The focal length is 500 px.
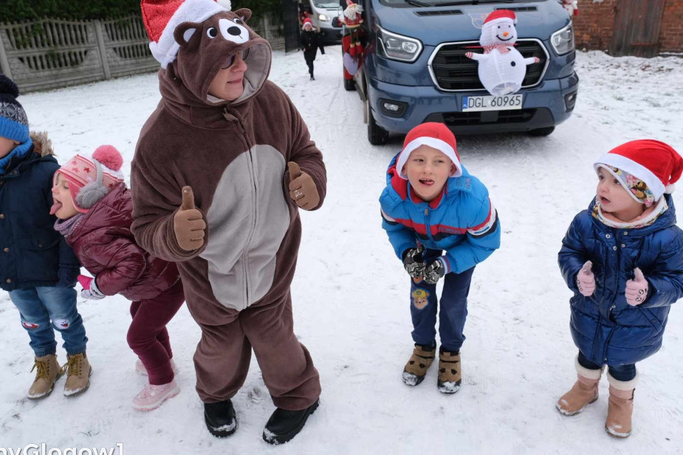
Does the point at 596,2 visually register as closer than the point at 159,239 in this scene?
No

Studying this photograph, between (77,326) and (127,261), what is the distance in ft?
2.61

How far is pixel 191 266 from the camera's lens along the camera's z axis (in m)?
2.09

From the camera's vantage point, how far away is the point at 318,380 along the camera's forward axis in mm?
2496

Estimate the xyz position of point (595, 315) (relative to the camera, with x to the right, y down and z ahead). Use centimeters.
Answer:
(109, 38, 214)

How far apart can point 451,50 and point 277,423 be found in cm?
400

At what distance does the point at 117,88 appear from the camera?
1117 cm

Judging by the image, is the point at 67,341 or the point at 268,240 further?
the point at 67,341

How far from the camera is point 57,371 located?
2.81m

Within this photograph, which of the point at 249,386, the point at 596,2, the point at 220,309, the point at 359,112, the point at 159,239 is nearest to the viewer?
the point at 159,239

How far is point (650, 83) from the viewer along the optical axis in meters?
8.67

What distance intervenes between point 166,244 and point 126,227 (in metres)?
0.69

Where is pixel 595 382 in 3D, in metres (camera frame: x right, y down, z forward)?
(1.18, 0.72, 2.32)

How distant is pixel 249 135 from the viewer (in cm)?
194

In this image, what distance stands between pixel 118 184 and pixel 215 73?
1154 millimetres

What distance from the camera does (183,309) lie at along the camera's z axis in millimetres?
3381

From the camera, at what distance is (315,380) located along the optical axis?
2475 millimetres

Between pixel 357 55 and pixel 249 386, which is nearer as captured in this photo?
pixel 249 386

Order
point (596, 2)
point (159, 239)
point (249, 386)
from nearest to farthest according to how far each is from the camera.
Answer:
point (159, 239)
point (249, 386)
point (596, 2)

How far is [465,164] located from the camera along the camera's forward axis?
213 inches

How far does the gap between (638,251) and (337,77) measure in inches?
389

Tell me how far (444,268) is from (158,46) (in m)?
1.47

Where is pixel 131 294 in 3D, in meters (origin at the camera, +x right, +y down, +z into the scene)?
(-0.99, 0.32, 2.37)
